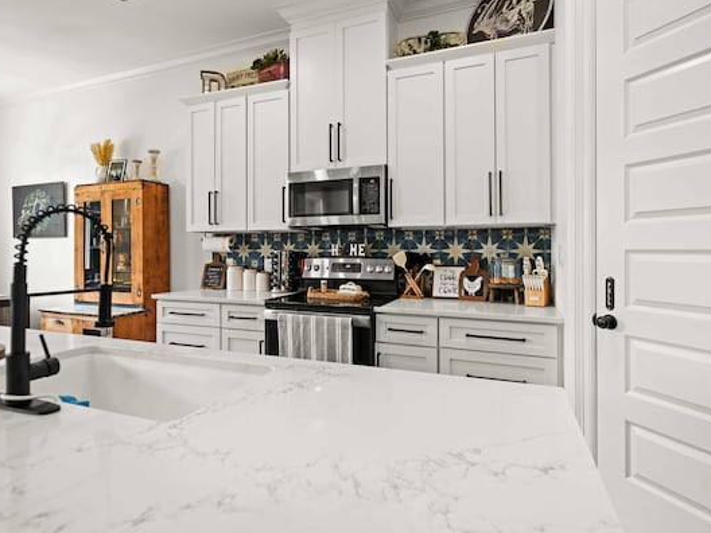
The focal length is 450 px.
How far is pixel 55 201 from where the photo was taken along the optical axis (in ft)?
14.9

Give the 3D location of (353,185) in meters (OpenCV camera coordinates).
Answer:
(-0.01, -0.52, 2.87)

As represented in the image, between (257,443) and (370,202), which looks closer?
(257,443)

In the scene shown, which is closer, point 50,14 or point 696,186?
point 696,186

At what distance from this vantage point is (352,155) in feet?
9.60

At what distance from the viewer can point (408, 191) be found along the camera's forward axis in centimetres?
279

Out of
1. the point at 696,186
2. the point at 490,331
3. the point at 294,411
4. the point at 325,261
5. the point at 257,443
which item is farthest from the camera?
the point at 325,261

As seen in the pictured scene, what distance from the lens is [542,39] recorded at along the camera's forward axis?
2.45 meters

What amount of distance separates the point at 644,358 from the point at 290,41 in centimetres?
294

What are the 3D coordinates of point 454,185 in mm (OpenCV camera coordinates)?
(588, -486, 2679)

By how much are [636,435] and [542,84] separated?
1796 millimetres

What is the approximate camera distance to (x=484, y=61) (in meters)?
2.58

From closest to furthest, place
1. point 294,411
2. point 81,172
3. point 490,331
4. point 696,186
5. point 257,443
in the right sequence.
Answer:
point 257,443 < point 294,411 < point 696,186 < point 490,331 < point 81,172

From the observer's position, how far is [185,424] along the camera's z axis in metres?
0.83

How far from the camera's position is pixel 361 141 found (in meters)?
2.90

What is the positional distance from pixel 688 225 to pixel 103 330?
6.25 ft

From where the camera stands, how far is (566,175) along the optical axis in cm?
208

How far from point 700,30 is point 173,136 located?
12.4 feet

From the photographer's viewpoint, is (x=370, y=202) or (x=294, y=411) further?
(x=370, y=202)

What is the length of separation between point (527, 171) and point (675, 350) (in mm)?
1217

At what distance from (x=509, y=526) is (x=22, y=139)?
594cm

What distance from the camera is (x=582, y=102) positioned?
1.96 m

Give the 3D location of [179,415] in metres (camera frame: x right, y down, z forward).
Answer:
(-0.51, 0.43, 1.29)
